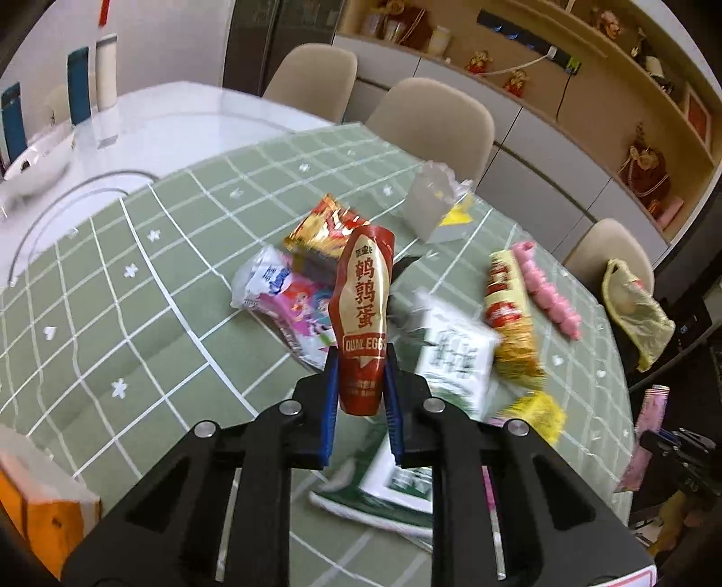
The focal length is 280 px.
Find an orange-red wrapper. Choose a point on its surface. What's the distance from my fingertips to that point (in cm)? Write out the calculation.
Where the fingertips would meet: pixel (357, 360), depth ~ 13.1 cm
Orange-red wrapper: pixel (357, 310), depth ~ 11.1 cm
Forward = object depth - fingertip depth = 11.1 - 13.1 = -2.0 cm
Right of the fingertips ~ 0.0 cm
Down from the fingertips ~ -2.6 cm
Total distance = sqrt(forward**2 + right**2 + down**2) = sqrt((-2.0)**2 + 0.0**2 + (-2.6)**2) = 3.3 cm
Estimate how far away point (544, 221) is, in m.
0.88
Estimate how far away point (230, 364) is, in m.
0.16
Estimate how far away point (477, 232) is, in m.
0.34
